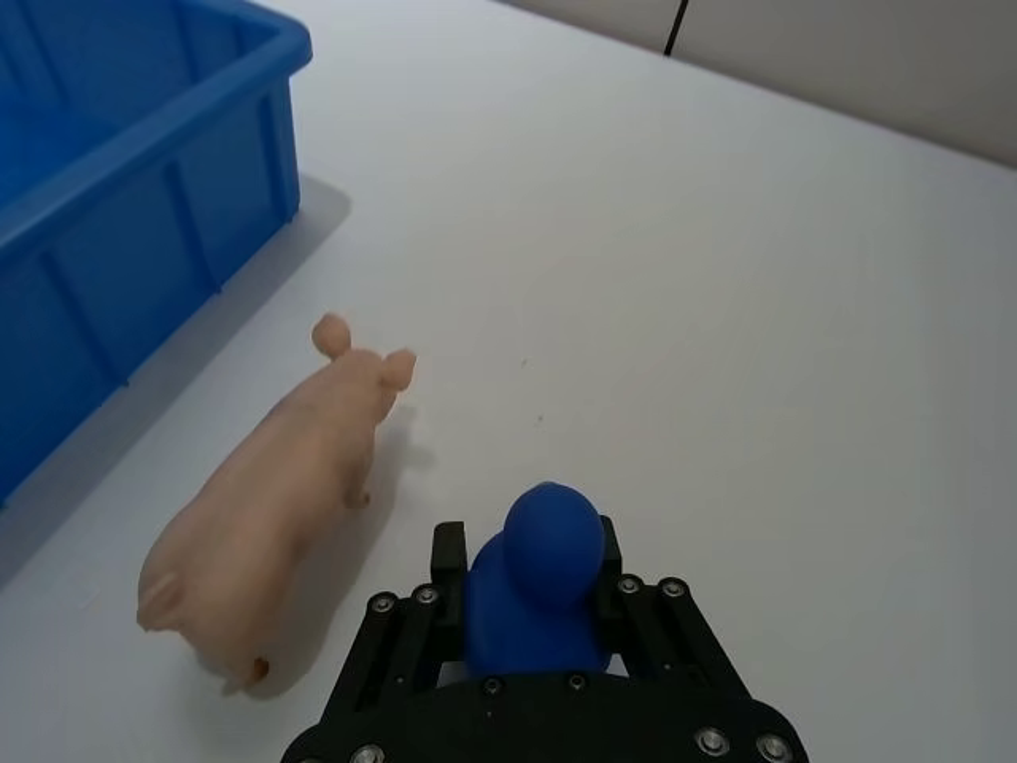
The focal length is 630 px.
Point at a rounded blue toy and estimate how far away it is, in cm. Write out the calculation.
Pixel: (552, 512)
Edge pixels: (467, 580), (598, 575)
Span in the image = sqrt((598 - 467)^2 + (580 - 575)^2) = 131 px
Actual span ≈ 3.2 cm
Depth = focal length * actual span / span in the image = 630 * 3.2 / 131 = 15.4 cm
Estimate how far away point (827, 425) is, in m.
0.239
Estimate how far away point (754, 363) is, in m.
0.254
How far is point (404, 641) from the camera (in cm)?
13.4
